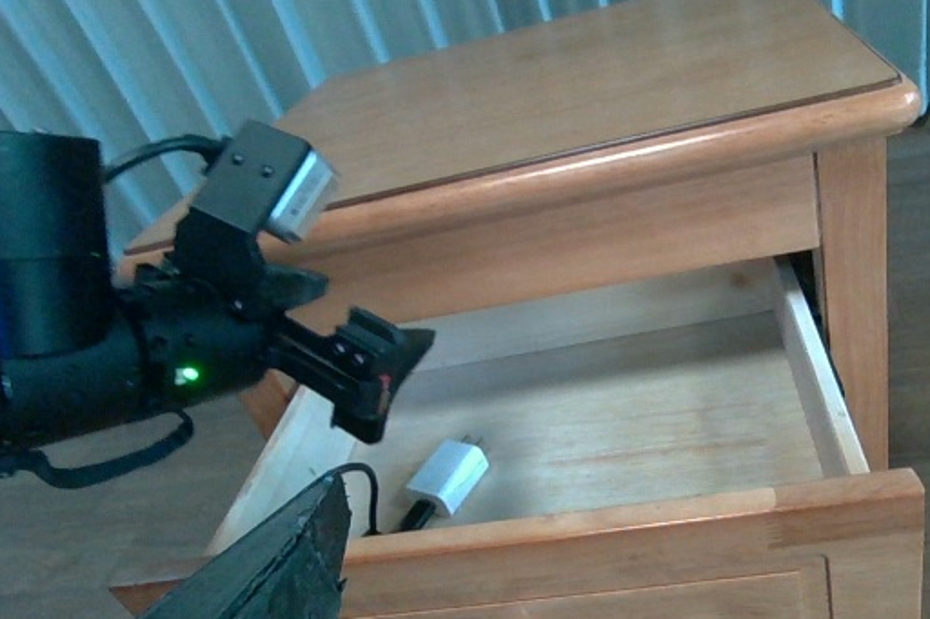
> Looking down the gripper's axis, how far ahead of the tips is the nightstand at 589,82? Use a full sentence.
For the fingertips to be even with the nightstand at 589,82, the arm must advance 0.436 m.
